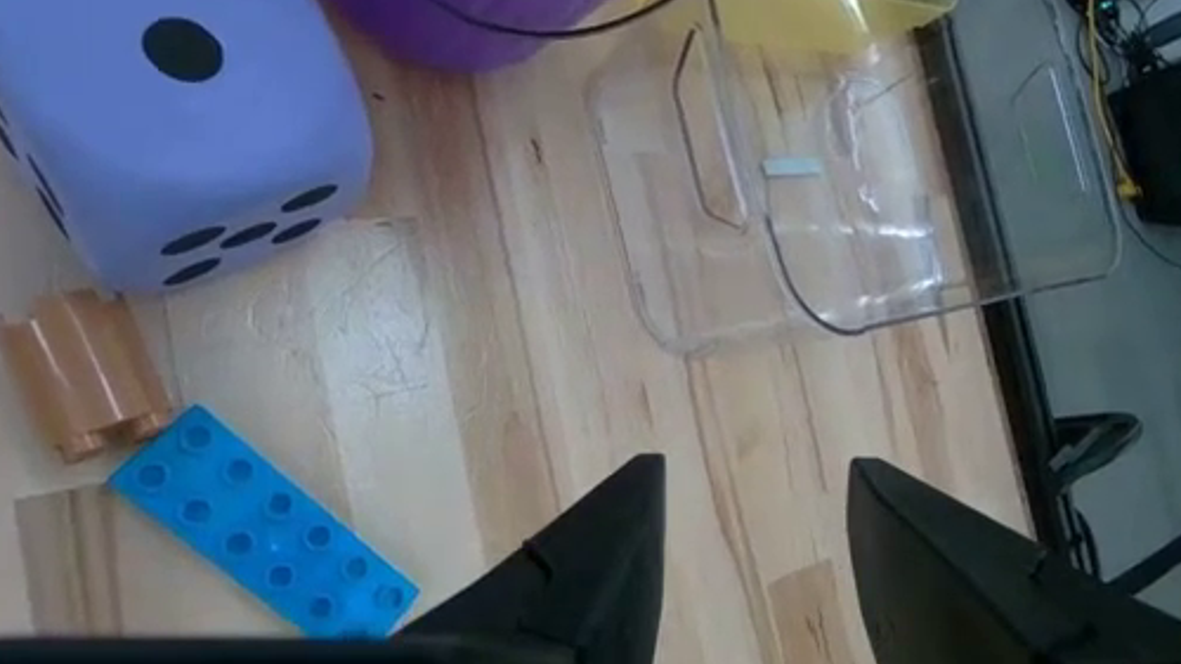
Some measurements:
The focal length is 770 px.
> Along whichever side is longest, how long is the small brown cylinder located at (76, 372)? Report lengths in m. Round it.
0.04
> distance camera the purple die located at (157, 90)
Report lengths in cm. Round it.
19
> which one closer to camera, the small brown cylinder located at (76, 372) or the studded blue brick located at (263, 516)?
small brown cylinder
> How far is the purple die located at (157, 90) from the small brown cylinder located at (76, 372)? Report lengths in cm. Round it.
8
